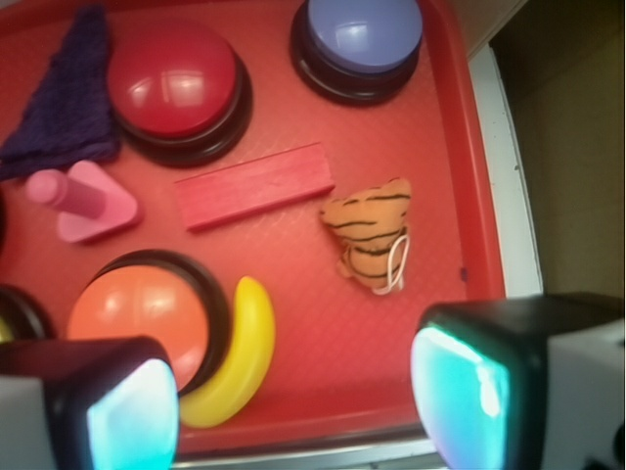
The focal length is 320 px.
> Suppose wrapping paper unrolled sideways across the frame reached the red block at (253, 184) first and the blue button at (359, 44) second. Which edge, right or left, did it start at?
Left.
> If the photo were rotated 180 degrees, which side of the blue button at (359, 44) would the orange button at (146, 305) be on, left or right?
Right.
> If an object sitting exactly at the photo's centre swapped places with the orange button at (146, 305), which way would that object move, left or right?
Left.
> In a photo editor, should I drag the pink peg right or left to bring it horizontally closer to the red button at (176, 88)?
Right.
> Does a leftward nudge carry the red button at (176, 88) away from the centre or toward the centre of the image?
Away from the centre.
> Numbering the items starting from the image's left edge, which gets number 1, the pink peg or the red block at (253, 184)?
The pink peg.
